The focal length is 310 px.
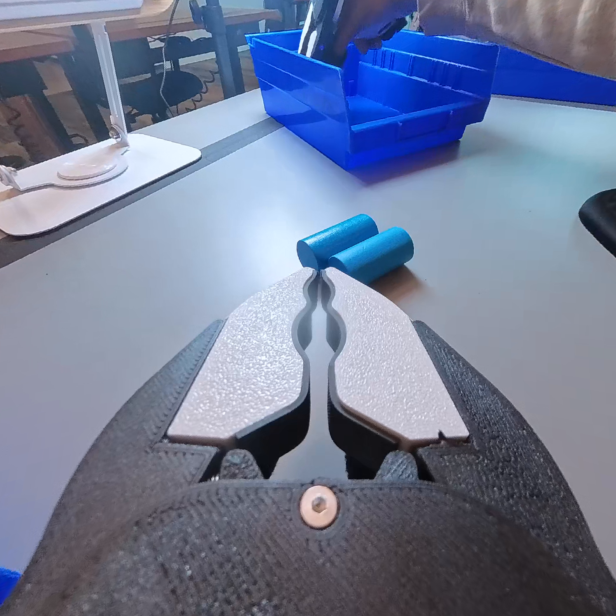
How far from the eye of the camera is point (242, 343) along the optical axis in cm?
8.8

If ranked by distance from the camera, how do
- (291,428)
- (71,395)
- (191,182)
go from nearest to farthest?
(291,428) → (71,395) → (191,182)

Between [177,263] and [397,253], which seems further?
[177,263]

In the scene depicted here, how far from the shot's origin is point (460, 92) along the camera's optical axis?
1.261ft

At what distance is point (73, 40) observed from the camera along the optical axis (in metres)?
1.157

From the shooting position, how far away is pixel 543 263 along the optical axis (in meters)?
0.241

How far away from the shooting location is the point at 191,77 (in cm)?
187.9

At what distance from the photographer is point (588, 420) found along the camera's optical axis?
0.529 feet

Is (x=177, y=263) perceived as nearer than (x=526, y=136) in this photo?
Yes

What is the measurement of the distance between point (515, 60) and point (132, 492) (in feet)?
2.754

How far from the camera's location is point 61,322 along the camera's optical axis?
226mm

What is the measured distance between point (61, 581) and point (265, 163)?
1.333 ft

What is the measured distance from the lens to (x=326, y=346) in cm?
20.1

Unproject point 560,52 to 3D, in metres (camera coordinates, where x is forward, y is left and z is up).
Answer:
(0.275, -0.240, 0.245)

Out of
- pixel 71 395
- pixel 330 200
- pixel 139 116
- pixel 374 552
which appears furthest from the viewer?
pixel 139 116

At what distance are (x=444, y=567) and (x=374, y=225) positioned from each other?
222 millimetres

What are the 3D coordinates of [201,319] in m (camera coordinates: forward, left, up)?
(0.222, 0.074, -0.006)

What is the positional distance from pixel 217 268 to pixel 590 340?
26.5 centimetres

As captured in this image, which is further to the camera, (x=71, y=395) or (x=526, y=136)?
(x=526, y=136)

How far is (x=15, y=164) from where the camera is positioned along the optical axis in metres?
2.101

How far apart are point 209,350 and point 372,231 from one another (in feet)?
0.606

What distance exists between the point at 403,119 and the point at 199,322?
0.990 ft

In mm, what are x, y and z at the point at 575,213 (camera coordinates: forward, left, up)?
(283, -255, 92)
